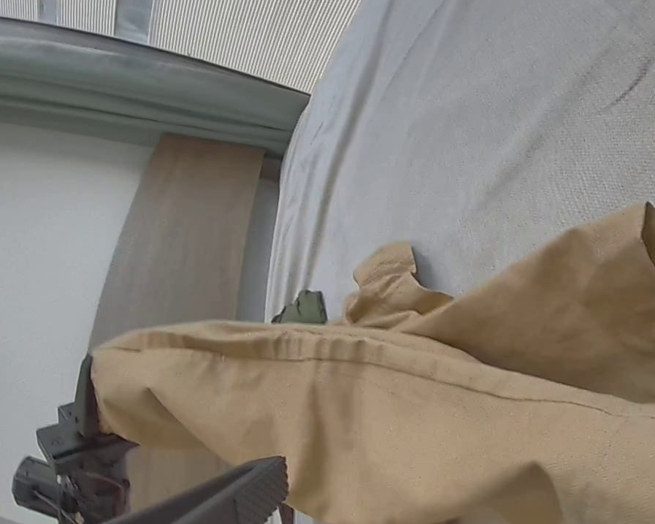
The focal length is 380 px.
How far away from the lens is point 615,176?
0.447 feet

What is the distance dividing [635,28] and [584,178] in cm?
8.6

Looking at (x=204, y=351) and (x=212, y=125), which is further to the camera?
(x=212, y=125)

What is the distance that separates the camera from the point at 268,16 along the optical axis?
115.6 centimetres

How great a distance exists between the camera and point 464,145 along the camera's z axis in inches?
10.75

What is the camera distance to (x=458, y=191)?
0.884 ft

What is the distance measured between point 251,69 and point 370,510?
1437mm

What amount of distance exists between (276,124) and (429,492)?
4.537 feet

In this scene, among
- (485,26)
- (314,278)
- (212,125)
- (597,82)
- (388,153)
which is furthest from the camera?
(212,125)

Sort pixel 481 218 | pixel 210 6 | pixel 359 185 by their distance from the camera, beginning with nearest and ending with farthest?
1. pixel 481 218
2. pixel 359 185
3. pixel 210 6

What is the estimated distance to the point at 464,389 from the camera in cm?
12.6

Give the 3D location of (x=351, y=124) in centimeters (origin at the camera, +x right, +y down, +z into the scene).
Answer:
(3.1, -22.2, 60.8)

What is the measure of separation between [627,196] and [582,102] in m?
0.066

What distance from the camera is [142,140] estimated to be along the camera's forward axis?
142.6cm

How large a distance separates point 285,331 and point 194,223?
3.680 feet

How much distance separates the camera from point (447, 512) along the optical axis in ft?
0.388

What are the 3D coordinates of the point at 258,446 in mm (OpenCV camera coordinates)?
(-42, 97, 198)

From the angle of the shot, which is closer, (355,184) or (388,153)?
(388,153)

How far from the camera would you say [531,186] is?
0.632ft

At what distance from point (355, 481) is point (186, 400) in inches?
4.43

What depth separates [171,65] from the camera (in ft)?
3.933

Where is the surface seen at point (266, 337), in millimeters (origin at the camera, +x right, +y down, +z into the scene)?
(-36, 43, 224)

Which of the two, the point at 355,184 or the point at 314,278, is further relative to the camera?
the point at 314,278
